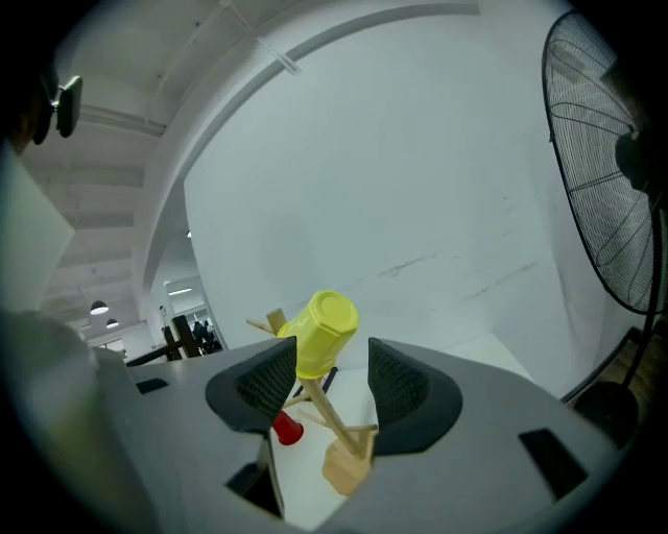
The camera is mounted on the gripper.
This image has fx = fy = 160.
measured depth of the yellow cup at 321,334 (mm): 116
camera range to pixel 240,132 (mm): 565
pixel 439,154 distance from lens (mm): 331
